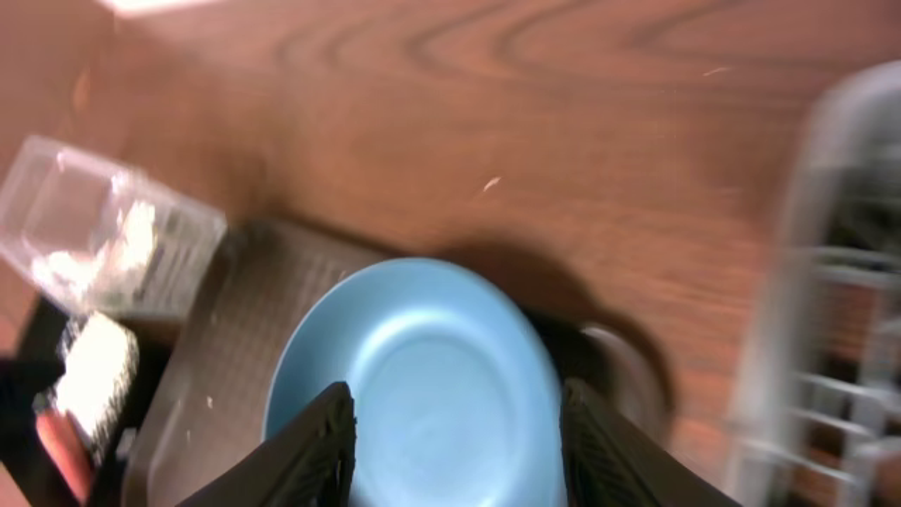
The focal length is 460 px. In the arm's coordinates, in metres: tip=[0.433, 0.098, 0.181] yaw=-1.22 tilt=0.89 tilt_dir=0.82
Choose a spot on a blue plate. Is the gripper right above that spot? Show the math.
Blue plate: at (414, 333)
Going straight down, the gripper lands at: (612, 415)
Error right in the image ≈ -0.125 m
Error up in the image ≈ 0.053 m
Image right, in the arm's axes = (cos(yaw), sin(yaw)) = (cos(-1.22), sin(-1.22)) = (0.344, -0.939)
Image up, in the arm's axes = (-sin(yaw), cos(yaw)) = (0.939, 0.344)
Move = error right * image right + error up * image up = -0.125 * (0.344, -0.939) + 0.053 * (0.939, 0.344) = (0.007, 0.136) m
New position = tip + move = (0.433, 0.098) + (0.007, 0.136) = (0.440, 0.234) m
Distance to move = sqrt(0.007^2 + 0.136^2) = 0.136 m
Lined up (within 0.02 m)? 0.136 >= 0.02, so no
